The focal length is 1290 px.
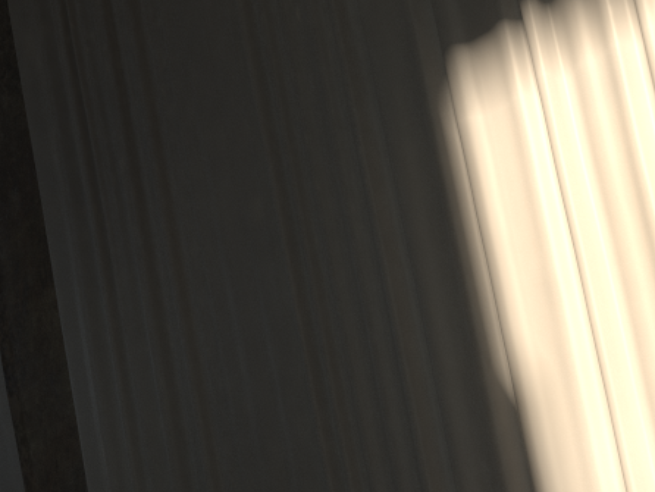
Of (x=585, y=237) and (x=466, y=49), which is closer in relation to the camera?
(x=585, y=237)

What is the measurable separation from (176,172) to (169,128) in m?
0.34

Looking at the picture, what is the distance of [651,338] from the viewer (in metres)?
7.10

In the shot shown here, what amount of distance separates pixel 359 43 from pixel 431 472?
2.83 m

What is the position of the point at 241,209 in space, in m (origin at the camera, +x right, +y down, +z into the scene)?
(-0.61, -0.25, 9.33)

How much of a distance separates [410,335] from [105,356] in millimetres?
3110

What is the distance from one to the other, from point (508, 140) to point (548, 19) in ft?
2.24

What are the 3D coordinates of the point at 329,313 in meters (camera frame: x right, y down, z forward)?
(0.02, 0.45, 8.69)

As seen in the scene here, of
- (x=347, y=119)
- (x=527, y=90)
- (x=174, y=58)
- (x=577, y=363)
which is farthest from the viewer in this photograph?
(x=174, y=58)

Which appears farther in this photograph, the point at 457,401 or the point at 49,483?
the point at 49,483

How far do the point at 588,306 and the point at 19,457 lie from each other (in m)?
5.89

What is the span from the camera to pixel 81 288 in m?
10.5

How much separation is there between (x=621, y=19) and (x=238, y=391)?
11.7ft

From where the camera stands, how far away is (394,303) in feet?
27.1

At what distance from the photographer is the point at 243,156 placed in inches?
368

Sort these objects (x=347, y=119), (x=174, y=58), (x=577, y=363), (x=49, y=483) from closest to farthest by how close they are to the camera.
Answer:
(x=577, y=363)
(x=347, y=119)
(x=174, y=58)
(x=49, y=483)

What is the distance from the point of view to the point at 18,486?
10.9m

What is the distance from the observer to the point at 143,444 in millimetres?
9863

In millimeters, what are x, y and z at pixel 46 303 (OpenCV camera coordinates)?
(-2398, 477, 11077)

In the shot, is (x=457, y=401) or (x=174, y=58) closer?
(x=457, y=401)

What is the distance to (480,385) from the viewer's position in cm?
775

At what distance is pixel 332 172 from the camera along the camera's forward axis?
8793 millimetres

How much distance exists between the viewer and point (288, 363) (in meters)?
8.87
